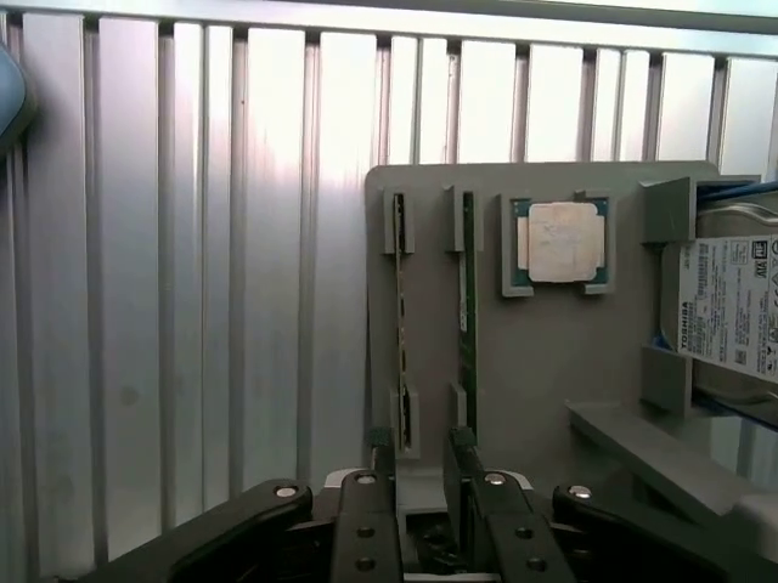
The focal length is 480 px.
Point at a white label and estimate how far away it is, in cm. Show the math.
Position in the image: (727, 294)
Endpoints: (727, 238), (727, 367)
Size in pixels = 367 - 238 = 129 px
Physical size: about 6.1 cm
Depth = focal length * physical size / size in pixels = 480 * 6.1 / 129 = 22.7 cm
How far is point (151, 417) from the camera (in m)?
0.275
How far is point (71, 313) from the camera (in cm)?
26.8
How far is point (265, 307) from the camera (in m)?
0.275
